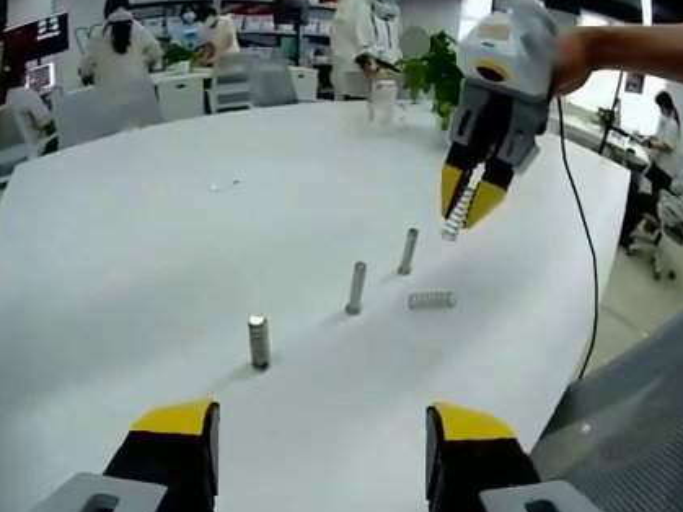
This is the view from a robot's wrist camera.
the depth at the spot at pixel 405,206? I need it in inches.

That's 22.6 in.

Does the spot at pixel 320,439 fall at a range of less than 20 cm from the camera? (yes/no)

no

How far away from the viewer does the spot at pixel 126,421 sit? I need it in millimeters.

Depth: 215 mm.

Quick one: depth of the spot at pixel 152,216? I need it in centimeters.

The spot at pixel 152,216 sits about 47.6 cm away.

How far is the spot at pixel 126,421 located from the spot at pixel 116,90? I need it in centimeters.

About 132.5 cm.

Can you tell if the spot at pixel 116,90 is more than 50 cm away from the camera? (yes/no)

yes

